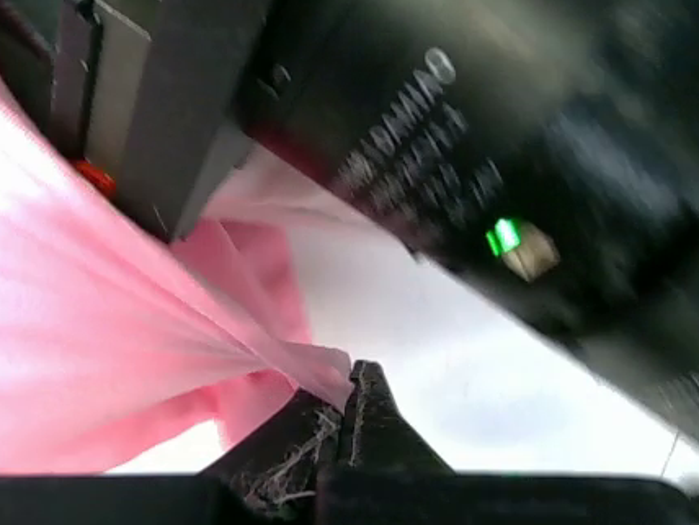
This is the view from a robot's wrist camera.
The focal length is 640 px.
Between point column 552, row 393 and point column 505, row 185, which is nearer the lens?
point column 505, row 185
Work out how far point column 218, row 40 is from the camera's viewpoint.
~82 millimetres
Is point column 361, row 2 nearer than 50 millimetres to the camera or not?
no
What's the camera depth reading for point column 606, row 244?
~84 millimetres
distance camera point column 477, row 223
~91 millimetres
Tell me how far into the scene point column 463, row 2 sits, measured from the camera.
~77 millimetres
